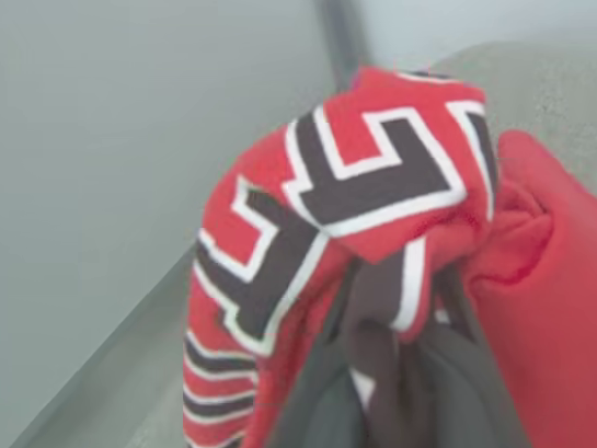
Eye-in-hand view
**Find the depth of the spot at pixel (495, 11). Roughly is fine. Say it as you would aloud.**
five hundred forty-eight millimetres

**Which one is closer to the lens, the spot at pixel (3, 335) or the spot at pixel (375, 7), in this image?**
the spot at pixel (3, 335)

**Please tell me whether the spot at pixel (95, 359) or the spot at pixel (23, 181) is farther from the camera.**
the spot at pixel (95, 359)

